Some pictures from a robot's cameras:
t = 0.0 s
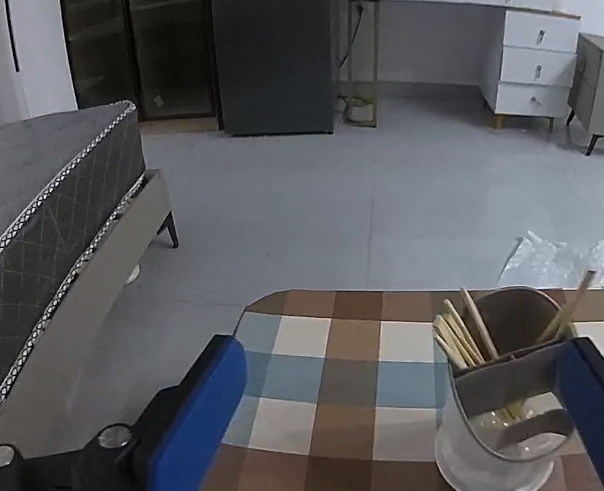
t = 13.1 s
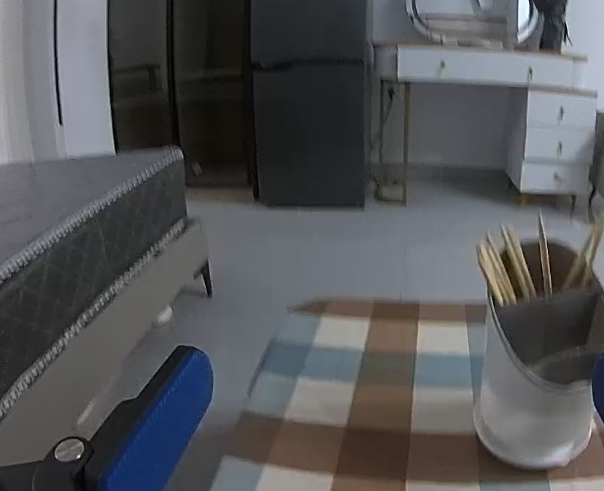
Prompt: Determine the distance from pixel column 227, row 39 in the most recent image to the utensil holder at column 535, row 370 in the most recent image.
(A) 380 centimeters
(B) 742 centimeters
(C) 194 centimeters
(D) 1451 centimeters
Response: C

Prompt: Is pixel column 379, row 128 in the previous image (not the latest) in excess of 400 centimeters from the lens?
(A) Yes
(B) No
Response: B

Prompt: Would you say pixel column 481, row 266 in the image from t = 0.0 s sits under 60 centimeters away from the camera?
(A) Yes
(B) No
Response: B

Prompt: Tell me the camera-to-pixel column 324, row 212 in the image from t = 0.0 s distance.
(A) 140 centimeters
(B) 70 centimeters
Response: A

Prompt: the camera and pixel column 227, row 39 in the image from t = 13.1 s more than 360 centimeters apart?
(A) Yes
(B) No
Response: B

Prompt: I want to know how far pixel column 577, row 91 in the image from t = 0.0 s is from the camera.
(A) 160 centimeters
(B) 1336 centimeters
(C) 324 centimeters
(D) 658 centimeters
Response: A

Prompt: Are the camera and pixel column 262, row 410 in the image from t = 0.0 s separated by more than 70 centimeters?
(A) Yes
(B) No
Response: B

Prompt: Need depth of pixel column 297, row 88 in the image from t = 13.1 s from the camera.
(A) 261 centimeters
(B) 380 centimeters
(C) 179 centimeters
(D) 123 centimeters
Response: C

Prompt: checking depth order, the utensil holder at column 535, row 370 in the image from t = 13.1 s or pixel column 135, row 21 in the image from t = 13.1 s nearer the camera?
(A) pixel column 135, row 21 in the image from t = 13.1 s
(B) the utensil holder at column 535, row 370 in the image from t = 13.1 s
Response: B

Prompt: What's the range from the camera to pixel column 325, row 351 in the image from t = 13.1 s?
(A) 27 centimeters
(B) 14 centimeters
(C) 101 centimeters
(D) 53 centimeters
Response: D

